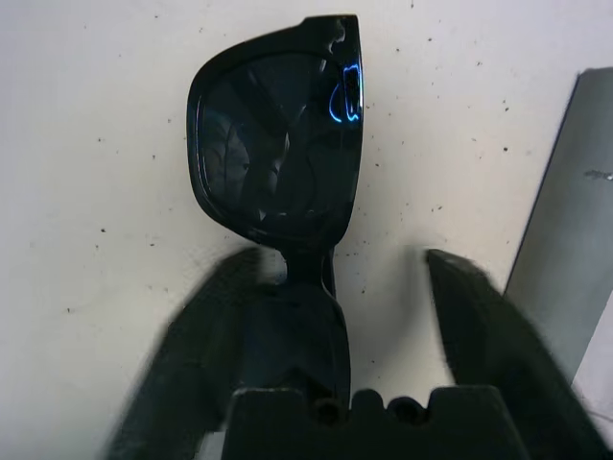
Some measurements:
> How far away does the point at <484, 124> sit from the point where this was shot in meters?
0.132
> Depth of the lens at <278, 162> from the viewer in meters?
0.106
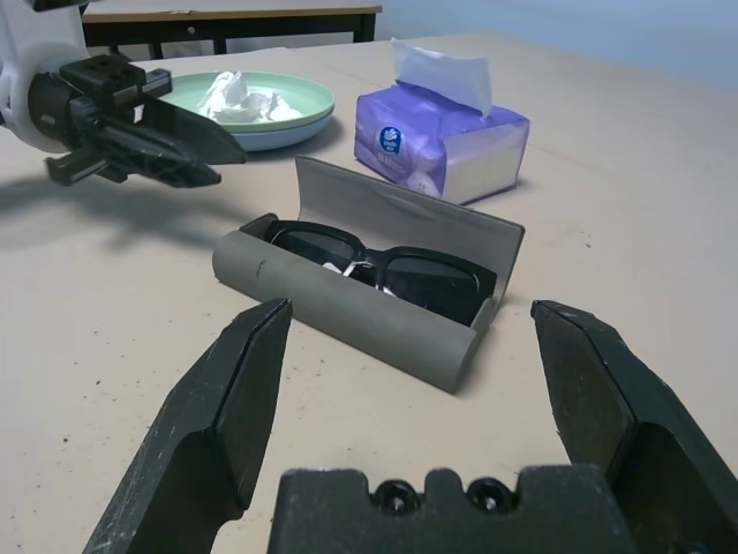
> How far away does the point at <654, 532> sit from the point where this was shot in meters?
0.074
> Depth of the black sunglasses at <381, 260> from the viewer in meters?
0.256
